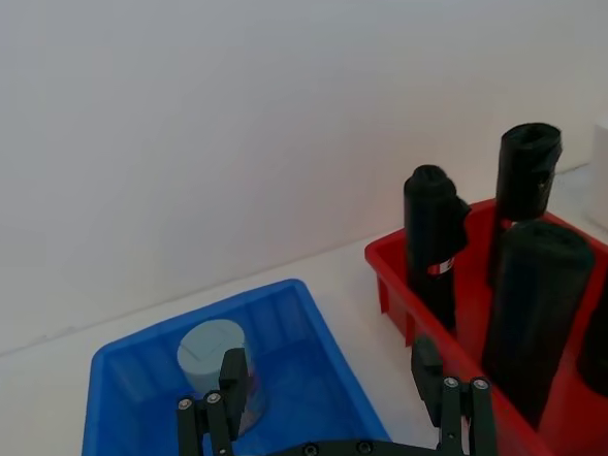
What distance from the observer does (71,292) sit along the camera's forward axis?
40.7 cm

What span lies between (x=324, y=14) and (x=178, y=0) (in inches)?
4.85

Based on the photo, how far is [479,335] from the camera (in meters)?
0.358

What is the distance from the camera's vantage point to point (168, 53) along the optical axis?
32.9cm

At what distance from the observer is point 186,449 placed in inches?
5.54

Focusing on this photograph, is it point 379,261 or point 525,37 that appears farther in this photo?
point 525,37

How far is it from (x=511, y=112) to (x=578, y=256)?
0.341 m

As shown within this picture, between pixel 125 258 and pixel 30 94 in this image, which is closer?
pixel 30 94

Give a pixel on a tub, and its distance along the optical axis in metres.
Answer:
[211,366], 0.267 metres

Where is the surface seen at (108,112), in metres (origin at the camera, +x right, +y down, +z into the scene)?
(-0.161, -0.095, 0.336)

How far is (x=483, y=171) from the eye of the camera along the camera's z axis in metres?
0.509

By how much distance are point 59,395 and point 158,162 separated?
229 millimetres

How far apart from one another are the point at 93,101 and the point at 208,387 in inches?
9.46

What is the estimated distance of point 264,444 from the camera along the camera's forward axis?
30.8 cm

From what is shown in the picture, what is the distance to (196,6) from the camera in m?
0.319

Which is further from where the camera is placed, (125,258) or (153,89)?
(125,258)

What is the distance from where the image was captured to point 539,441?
21.3 centimetres

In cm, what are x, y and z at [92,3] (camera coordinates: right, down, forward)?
(-15.5, -16.5, 29.6)
